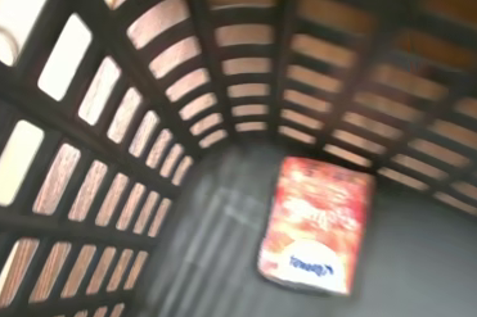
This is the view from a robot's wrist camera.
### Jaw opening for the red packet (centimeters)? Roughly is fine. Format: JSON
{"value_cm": 6}

